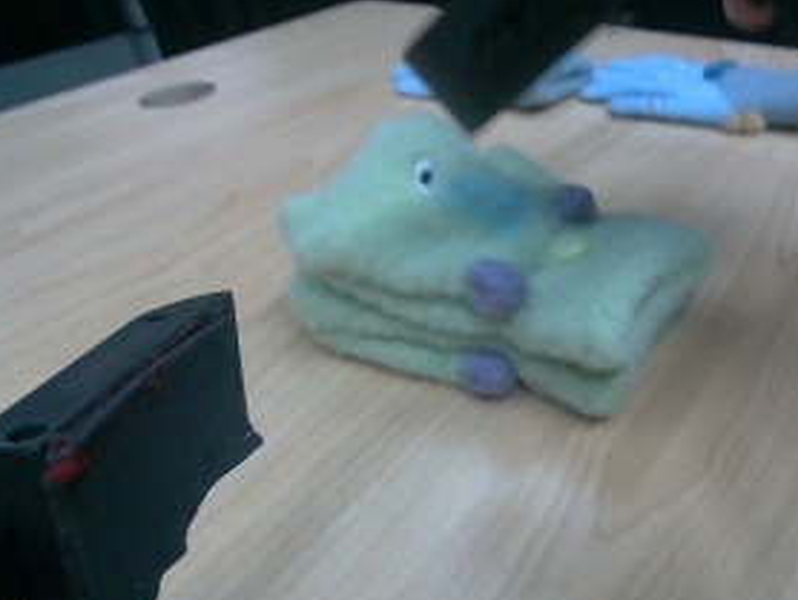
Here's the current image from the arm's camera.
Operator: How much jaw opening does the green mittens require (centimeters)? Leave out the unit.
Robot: 7.5
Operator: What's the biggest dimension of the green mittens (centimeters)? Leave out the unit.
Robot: 11.0
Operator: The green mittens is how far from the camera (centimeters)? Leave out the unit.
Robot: 16.0
